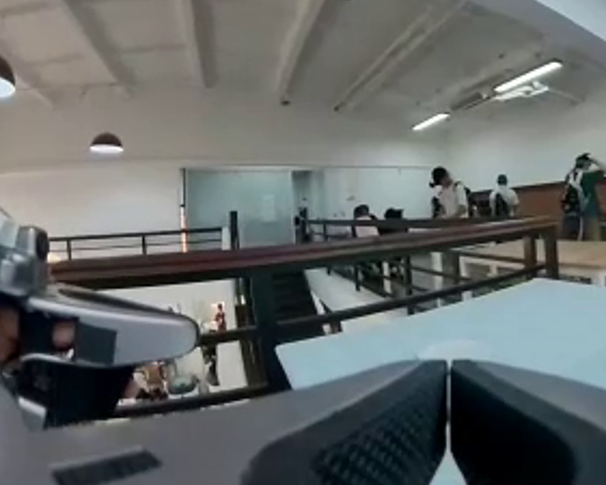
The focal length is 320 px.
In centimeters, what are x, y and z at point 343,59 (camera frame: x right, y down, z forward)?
(45.0, -276.0, 457.9)

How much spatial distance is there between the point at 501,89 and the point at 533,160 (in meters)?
1.740

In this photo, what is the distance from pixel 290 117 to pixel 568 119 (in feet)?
16.483

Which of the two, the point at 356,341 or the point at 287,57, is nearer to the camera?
the point at 356,341

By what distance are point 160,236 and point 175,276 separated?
20.109ft

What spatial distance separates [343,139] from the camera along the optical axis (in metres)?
6.227

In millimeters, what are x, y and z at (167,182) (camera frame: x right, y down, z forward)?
(-2577, -1054, 6435)

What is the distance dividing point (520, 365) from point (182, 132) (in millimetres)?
6414

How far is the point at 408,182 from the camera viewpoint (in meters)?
6.179

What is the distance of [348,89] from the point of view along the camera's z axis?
5.577 metres

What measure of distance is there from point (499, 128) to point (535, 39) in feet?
7.790

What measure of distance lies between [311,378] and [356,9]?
4016 mm

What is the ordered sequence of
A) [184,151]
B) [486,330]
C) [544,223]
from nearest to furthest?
1. [486,330]
2. [544,223]
3. [184,151]

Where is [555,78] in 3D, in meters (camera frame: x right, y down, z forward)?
(3.753, -2.617, 3.624)

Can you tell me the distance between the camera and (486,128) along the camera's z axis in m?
5.434

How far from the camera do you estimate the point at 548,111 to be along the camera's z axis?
406.4cm

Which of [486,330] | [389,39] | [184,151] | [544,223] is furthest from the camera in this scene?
[184,151]

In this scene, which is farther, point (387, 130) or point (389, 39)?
point (387, 130)

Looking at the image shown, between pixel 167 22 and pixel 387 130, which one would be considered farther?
pixel 387 130

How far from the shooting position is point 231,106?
6024 millimetres

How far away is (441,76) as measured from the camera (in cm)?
453.1

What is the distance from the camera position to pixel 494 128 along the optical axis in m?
5.219

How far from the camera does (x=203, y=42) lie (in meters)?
4.521
